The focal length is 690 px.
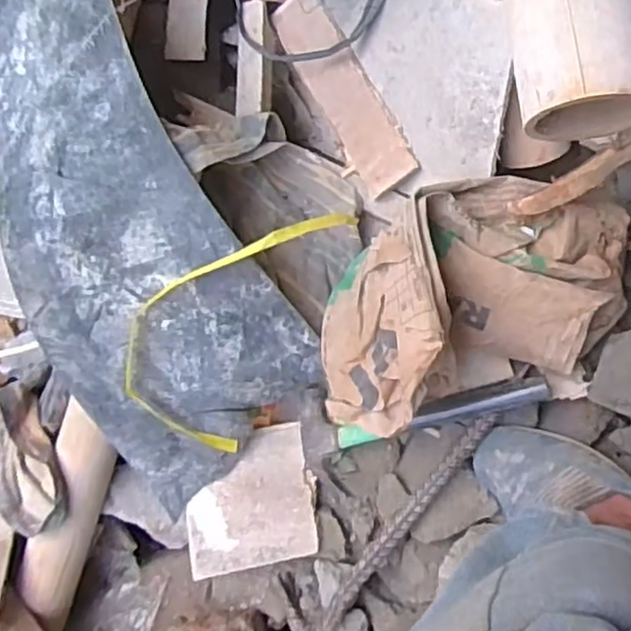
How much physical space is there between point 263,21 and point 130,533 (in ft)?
1.884

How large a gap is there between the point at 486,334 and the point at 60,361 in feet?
1.253

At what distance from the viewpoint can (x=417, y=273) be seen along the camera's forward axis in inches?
20.43

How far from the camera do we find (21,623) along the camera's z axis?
745 mm

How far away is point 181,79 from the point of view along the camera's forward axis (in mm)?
755

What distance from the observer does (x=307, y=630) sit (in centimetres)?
73.1

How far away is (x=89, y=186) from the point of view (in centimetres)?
62.4

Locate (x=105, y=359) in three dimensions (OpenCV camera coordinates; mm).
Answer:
(-183, 32, 661)

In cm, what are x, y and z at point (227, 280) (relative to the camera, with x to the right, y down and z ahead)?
(-7.3, -3.6, 62.1)

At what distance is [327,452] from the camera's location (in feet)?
2.263

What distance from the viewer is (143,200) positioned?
60.7 cm

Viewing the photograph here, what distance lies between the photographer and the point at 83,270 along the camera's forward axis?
2.105 ft

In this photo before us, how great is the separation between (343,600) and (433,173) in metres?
0.412

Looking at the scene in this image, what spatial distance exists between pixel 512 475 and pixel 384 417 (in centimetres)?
15.5

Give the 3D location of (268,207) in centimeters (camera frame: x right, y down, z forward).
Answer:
(-4.3, -11.1, 68.4)

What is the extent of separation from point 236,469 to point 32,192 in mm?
320

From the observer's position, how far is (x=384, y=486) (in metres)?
0.712
